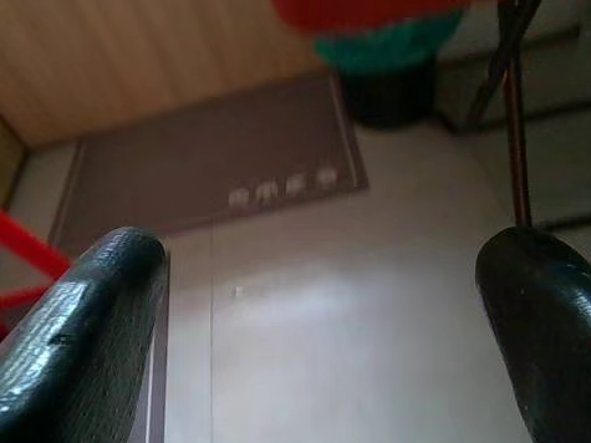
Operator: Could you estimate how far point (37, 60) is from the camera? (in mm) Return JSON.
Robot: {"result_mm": 1050}
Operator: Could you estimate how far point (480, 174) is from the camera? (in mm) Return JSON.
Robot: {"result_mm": 887}
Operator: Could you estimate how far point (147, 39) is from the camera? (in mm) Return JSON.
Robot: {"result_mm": 1049}
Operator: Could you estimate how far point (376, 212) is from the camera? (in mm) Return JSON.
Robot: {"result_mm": 891}
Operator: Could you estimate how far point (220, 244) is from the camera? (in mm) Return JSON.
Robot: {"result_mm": 916}
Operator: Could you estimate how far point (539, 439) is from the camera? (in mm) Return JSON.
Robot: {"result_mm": 79}
